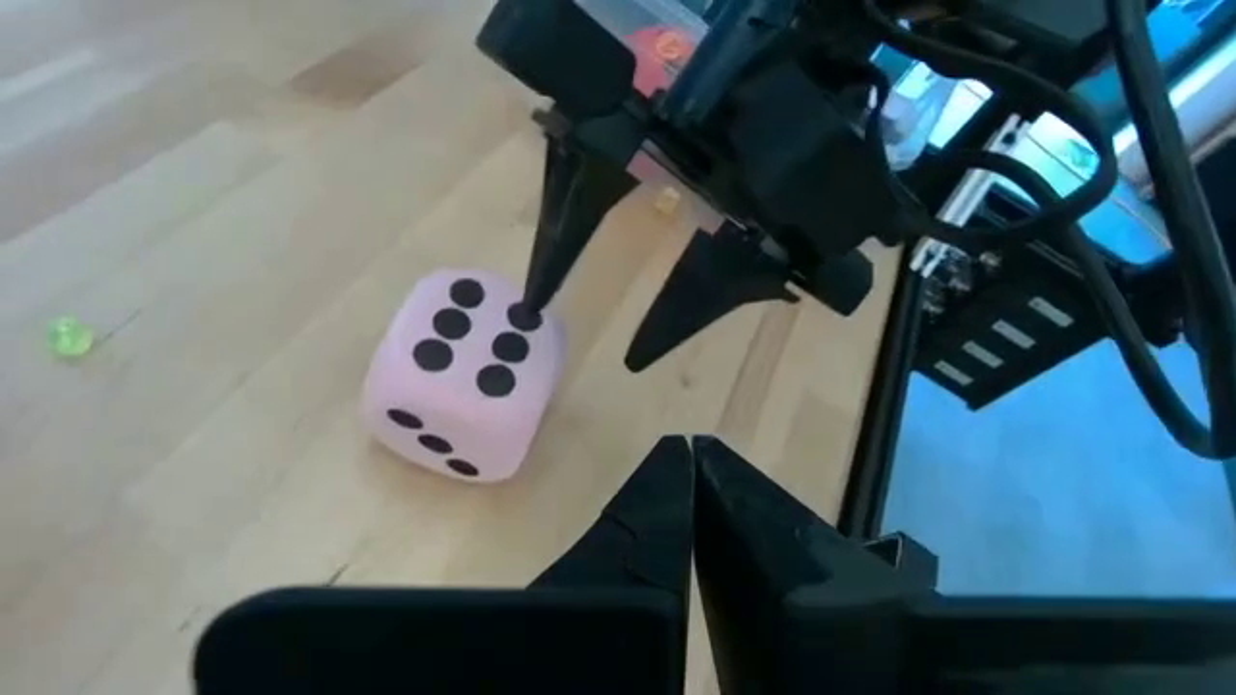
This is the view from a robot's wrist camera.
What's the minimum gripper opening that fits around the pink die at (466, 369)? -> ~3.1 inches
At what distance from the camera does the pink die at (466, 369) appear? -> ~11.1 inches
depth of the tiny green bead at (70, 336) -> ~12.1 inches
